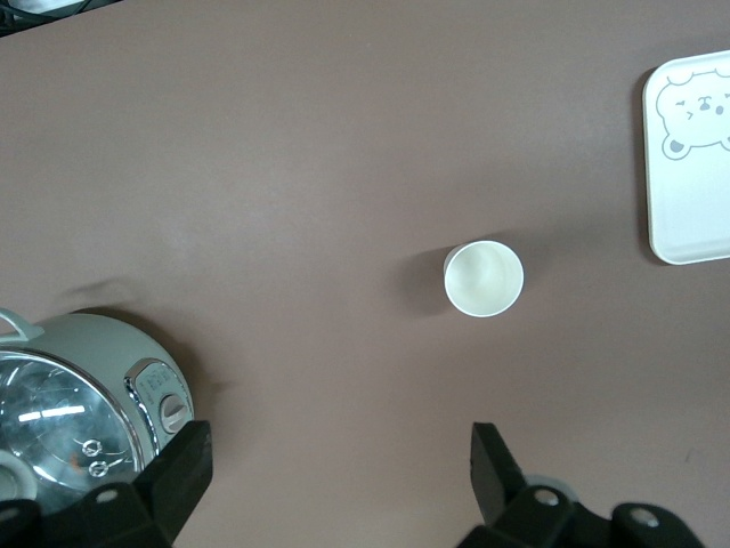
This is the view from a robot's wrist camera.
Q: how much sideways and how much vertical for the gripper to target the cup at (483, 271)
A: Shift 14.3 centimeters right and 4.0 centimeters up.
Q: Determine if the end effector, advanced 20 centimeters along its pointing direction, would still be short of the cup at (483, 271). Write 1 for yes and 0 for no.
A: 1
